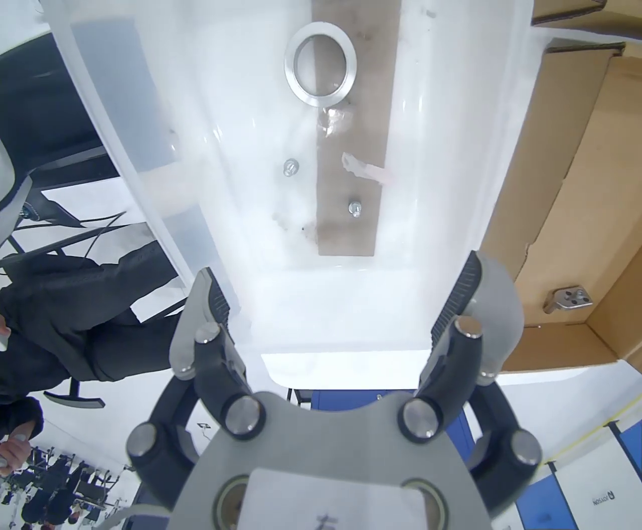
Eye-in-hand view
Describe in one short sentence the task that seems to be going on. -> A gripper seems to be moving small metal parts between a plastic bin and a cardboard box.
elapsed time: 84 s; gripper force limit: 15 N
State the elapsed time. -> 84 s
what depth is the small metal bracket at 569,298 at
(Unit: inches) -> It's roughly 11.1 in from the lens.
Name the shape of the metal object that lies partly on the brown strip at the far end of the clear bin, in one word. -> Ring
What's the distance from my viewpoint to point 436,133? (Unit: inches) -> Close to 7.8 in.
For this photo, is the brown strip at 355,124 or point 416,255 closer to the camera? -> Closer: the brown strip at 355,124
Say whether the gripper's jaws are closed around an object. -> No, they are open and empty.
